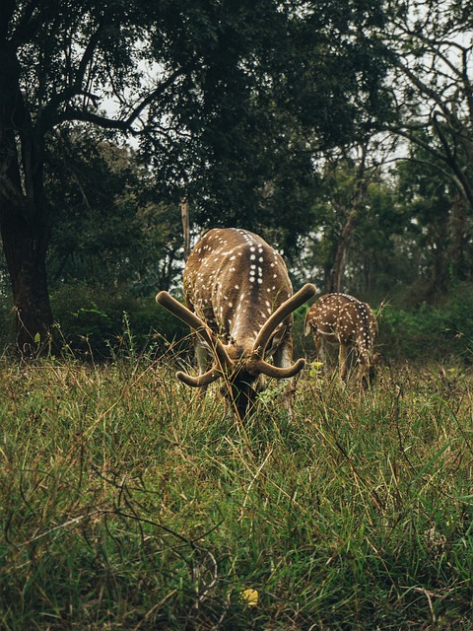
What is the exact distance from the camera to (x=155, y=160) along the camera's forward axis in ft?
48.8

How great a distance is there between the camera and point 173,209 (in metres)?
32.9

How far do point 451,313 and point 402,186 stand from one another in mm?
11098

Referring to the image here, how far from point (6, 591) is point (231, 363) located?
2.95 m

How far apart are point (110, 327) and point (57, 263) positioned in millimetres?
12442

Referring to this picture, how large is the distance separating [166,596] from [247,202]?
40.4 feet

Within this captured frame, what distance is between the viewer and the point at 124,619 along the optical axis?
3.21 m

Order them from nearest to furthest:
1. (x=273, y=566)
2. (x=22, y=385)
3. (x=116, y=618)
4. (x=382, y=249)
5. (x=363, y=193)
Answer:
(x=116, y=618) → (x=273, y=566) → (x=22, y=385) → (x=363, y=193) → (x=382, y=249)

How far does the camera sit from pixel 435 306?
2644cm

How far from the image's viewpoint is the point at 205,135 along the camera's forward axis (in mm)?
14461

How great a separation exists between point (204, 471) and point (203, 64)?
1152 centimetres

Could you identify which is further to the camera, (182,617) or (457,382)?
(457,382)

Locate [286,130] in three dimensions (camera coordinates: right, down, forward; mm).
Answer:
(1173, -4356, 17531)

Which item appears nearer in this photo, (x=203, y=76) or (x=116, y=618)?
(x=116, y=618)

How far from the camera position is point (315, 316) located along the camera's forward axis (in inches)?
534

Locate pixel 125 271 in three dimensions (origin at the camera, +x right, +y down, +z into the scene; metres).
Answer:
(-3.95, -1.56, 26.52)

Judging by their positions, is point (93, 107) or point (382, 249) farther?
point (382, 249)

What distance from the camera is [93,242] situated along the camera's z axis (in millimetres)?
15727

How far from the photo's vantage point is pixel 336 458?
4992 mm

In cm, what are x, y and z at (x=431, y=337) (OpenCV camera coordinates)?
(526, 60, 2011)

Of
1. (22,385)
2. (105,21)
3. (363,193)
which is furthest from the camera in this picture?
(363,193)

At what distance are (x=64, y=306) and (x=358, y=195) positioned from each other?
1763 centimetres

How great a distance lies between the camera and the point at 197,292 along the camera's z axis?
8.34 meters
